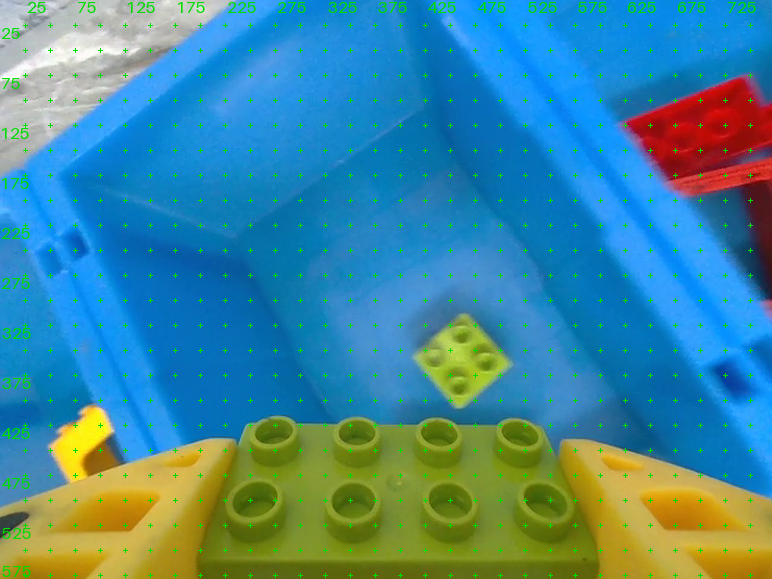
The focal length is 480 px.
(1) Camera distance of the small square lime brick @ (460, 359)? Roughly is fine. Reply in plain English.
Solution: About 21 cm from the camera.
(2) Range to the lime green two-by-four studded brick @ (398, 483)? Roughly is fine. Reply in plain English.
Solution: Around 8 cm.
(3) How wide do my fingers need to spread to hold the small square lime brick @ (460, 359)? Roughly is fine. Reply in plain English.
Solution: 3 cm or so.
